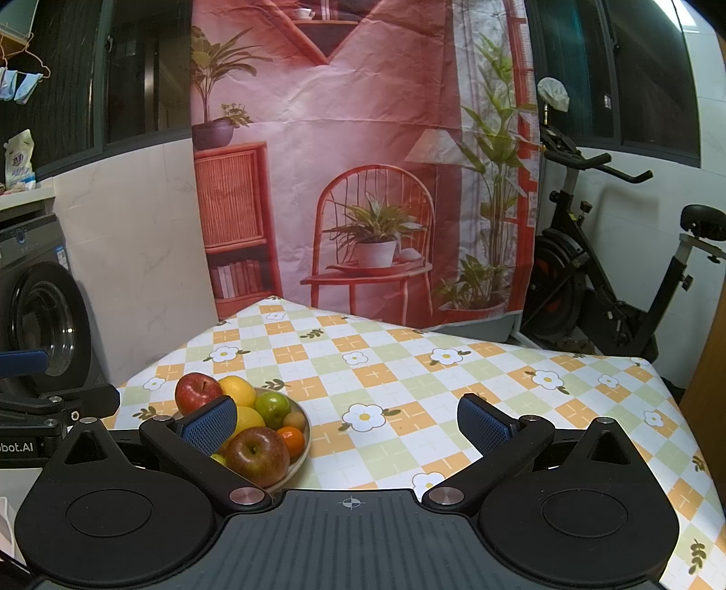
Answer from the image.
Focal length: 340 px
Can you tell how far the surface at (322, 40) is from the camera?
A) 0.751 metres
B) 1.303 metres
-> A
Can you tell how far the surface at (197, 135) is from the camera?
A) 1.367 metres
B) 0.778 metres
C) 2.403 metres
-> B
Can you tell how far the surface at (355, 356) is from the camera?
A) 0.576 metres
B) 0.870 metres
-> A
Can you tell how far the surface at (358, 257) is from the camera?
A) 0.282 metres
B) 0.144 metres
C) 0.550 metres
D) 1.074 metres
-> D
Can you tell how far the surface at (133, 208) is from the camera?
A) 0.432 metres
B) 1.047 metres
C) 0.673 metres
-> B
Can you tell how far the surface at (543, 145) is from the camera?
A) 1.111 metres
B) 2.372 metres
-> A
